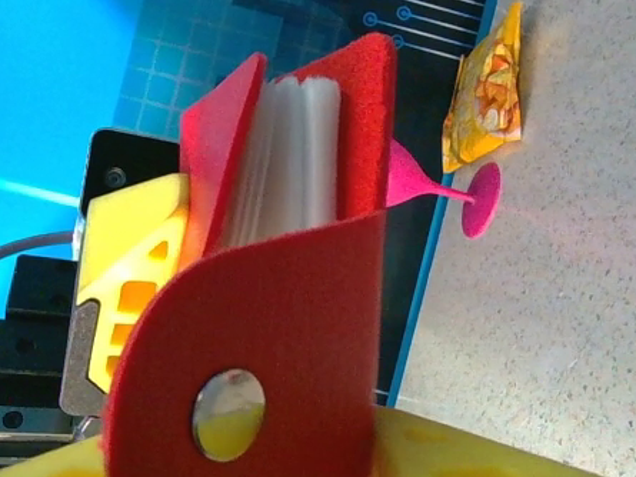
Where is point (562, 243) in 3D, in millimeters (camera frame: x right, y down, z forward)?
(165, 3, 394)

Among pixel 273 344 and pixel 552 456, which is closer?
pixel 273 344

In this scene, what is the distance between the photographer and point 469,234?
0.553 meters

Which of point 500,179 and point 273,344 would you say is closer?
point 273,344

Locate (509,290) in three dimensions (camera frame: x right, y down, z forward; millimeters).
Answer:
(148, 40, 450)

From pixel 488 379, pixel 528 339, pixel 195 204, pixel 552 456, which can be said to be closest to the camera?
pixel 195 204

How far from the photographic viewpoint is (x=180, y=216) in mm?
132

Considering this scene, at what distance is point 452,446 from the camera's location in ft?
0.252

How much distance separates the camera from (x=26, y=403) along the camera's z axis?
17.4 centimetres

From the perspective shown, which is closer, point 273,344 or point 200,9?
point 273,344

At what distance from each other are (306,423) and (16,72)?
72.0cm

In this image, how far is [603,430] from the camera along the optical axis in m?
0.309

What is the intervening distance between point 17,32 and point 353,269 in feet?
2.392

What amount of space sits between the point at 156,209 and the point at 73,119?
0.598 m

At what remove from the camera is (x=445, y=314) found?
566 millimetres

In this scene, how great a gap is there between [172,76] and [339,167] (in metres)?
0.636

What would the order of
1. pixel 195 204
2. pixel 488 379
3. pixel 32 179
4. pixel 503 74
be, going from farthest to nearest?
pixel 32 179 > pixel 503 74 > pixel 488 379 > pixel 195 204

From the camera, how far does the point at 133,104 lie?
2.182 ft

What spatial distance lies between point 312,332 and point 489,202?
0.482 m

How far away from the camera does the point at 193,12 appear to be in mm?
671

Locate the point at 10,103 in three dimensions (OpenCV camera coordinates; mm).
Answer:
(-375, -165, 647)

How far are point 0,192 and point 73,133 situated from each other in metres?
0.114

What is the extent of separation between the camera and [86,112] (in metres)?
0.659
